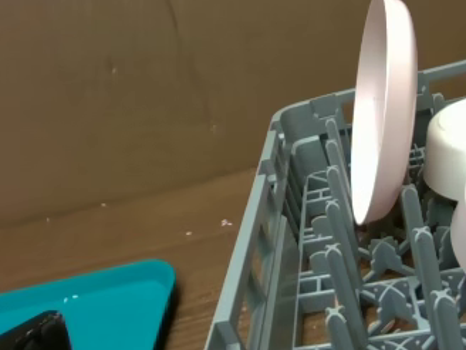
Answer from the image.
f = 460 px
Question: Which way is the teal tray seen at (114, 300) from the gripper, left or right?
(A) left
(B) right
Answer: (A) left

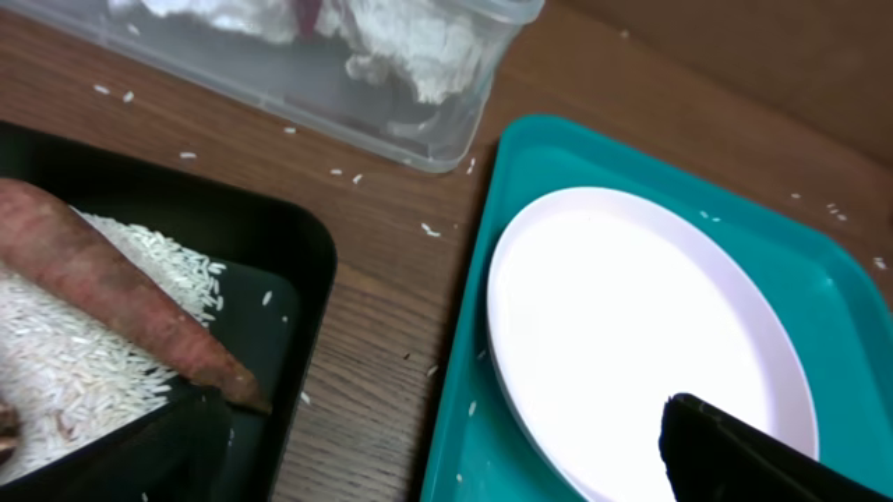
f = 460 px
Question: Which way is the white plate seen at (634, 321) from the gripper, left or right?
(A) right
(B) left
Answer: (A) right

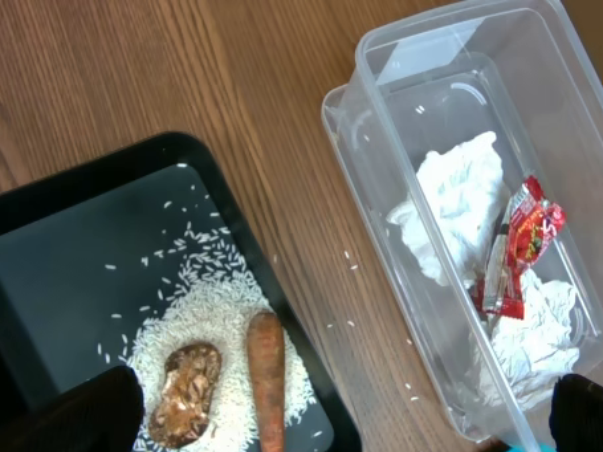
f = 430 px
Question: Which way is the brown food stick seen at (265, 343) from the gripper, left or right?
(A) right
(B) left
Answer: (B) left

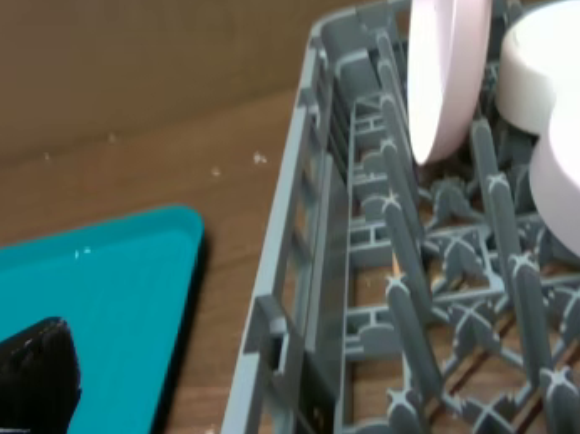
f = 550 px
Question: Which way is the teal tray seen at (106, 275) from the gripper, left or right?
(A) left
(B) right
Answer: (A) left

